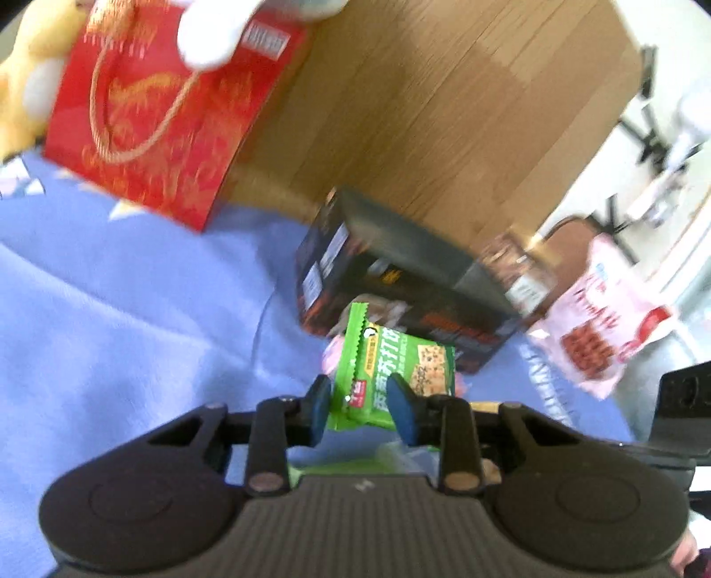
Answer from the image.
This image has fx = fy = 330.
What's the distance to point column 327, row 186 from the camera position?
about 393 millimeters
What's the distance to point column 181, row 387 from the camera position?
about 153 millimeters
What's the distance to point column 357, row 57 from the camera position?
about 292 millimeters
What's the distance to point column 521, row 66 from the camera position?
about 298 millimeters
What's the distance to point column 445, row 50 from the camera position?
about 290 millimeters
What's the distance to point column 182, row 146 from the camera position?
about 217 millimeters
